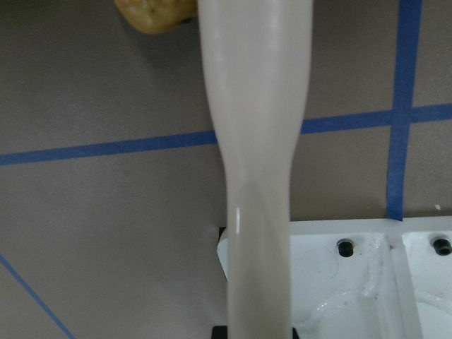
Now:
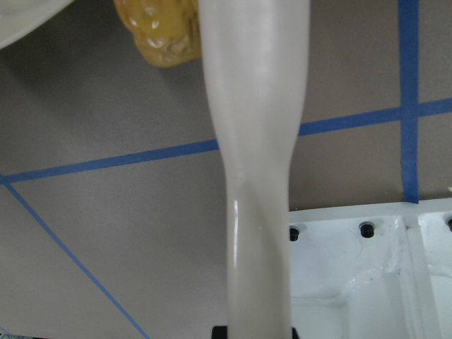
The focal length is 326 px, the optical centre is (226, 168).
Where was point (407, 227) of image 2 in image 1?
[390, 247]
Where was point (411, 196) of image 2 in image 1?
[395, 213]
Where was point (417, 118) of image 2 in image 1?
[408, 124]
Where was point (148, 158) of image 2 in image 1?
[102, 153]
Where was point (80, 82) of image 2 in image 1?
[23, 54]
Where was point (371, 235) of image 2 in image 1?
[350, 254]
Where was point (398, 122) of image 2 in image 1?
[388, 127]
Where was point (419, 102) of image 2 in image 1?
[413, 106]
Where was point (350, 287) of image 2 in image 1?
[321, 311]
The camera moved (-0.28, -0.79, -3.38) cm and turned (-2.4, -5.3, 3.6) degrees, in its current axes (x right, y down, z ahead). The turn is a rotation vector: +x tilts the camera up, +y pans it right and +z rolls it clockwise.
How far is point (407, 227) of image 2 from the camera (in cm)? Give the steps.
Same point in image 1: (390, 247)
Lens distortion: small
Without the rotation = (390, 247) rotated by (2.4, 5.3, -3.6) degrees = (433, 225)
Shift in x = 433 - 407 = 26 px
Pixels from centre = 433 - 226 = 207 px
Depth = (focal length * move right - pixels from centre * move ahead) / shift = (326 * (-0.28) - 207 * (-3.38)) / 26 = (-91.28 - (-699.66)) / 26 = 608.38 / 26 = 23.4 cm
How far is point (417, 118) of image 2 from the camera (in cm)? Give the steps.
Same point in image 1: (408, 124)
Lens distortion: small
Without the rotation = (408, 124) rotated by (2.4, 5.3, -3.6) degrees = (448, 94)
Shift in x = 448 - 417 = 31 px
Pixels from centre = 448 - 226 = 222 px
Depth = (focal length * move right - pixels from centre * move ahead) / shift = (326 * (-0.28) - 222 * (-3.38)) / 31 = (-91.28 - (-750.36)) / 31 = 659.08 / 31 = 21.3 cm
